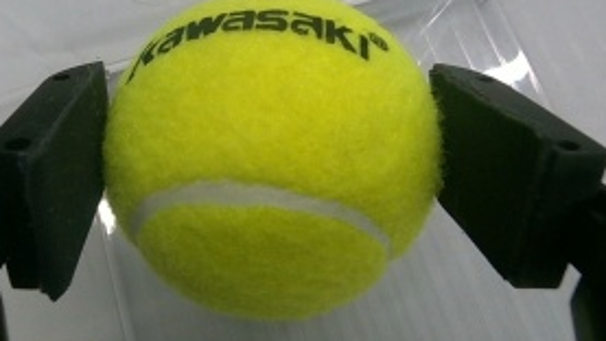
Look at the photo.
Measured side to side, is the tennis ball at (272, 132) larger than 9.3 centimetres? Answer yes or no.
no
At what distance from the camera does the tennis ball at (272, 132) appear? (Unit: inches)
The depth is 3.1 inches.
